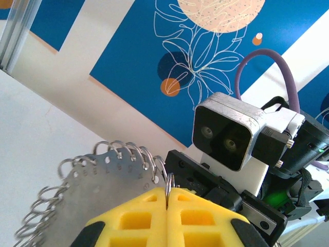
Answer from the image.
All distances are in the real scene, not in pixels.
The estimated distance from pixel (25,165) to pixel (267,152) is 486mm.
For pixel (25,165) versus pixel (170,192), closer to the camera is pixel (170,192).
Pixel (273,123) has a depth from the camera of 132mm.
